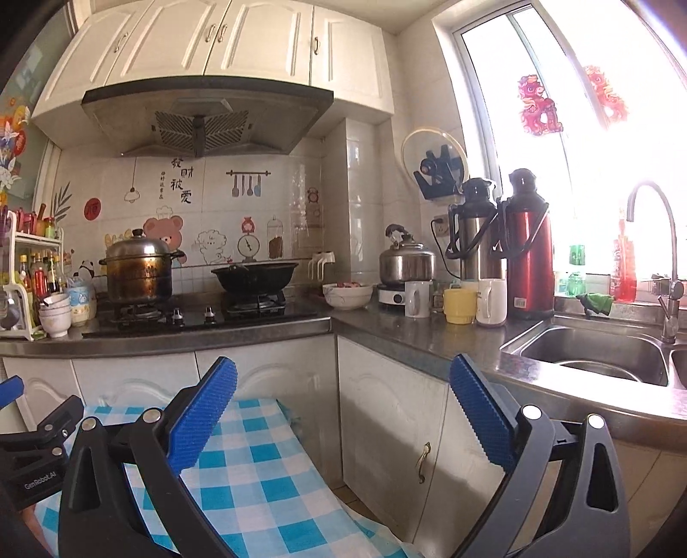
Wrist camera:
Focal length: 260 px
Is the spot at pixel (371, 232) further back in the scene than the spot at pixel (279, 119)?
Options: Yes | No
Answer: Yes
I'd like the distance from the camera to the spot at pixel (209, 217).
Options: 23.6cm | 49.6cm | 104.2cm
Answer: 104.2cm
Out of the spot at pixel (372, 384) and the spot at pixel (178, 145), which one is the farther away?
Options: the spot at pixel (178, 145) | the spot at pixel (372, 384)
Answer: the spot at pixel (178, 145)
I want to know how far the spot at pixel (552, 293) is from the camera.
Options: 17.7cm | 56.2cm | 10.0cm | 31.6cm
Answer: 56.2cm
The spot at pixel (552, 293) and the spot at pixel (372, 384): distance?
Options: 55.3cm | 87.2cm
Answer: 55.3cm
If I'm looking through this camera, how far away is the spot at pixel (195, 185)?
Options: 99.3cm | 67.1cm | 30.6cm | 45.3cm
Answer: 99.3cm
